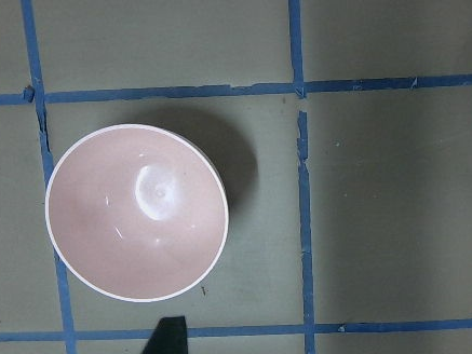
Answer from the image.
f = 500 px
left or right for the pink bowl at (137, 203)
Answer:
Left
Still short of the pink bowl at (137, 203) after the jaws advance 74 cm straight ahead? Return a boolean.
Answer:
False
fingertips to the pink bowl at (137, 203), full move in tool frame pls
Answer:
Left: 16.2 cm, down: 2.7 cm, forward: 29.8 cm
